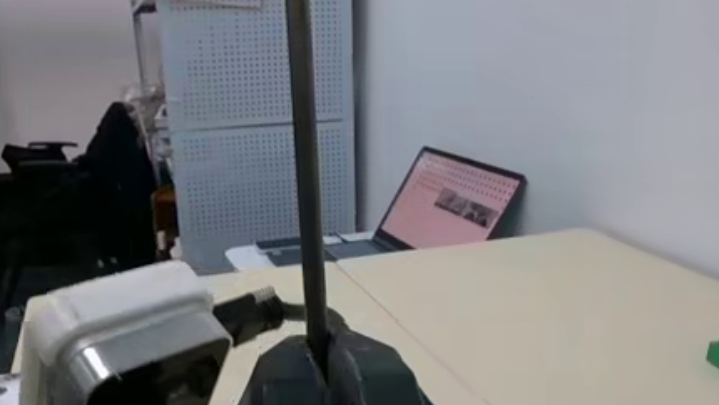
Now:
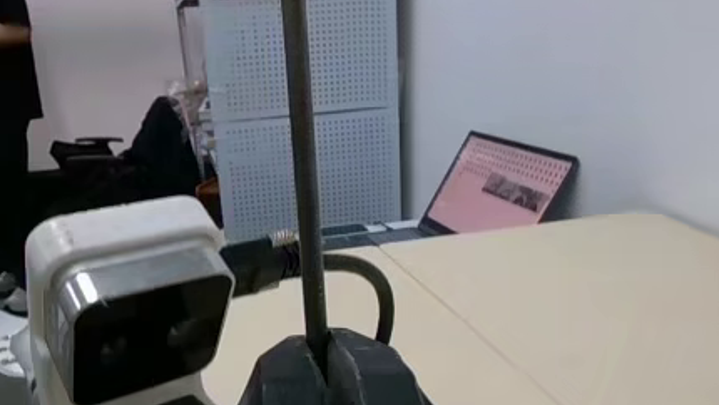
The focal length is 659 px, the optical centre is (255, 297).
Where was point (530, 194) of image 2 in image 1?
[480, 210]
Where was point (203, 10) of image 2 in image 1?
[160, 19]
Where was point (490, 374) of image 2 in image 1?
[444, 392]
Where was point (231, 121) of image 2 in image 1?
[188, 130]
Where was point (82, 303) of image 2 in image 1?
moved
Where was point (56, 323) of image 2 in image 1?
moved
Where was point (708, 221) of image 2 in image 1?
[645, 241]
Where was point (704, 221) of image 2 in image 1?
[642, 241]
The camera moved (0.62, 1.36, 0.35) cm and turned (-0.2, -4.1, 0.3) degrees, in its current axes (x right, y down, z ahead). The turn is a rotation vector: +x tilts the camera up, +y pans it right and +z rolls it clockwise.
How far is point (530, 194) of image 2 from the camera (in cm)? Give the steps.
Same point in image 1: (480, 210)
Lens distortion: small
Corrected for the turn = (480, 210) rotated by (0.2, 4.1, -0.3) degrees = (534, 204)
Disparity in y = 204 - 194 = 10 px
Pixels from centre = 204 - 297 = -93 px
Depth = (focal length * move down - pixels from centre * move ahead) / disparity = (659 * 1.36 - (-93) * 0.35) / 10 = (896.24 - (-32.55)) / 10 = 928.79 / 10 = 92.9 cm
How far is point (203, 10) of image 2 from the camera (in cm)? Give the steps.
Same point in image 1: (160, 19)
Lens distortion: small
Corrected for the turn = (160, 19) rotated by (0.2, 4.1, -0.3) degrees = (206, 19)
Disparity in y = 19 - 10 = 9 px, too small to triangulate
Depth: about 115.4 cm
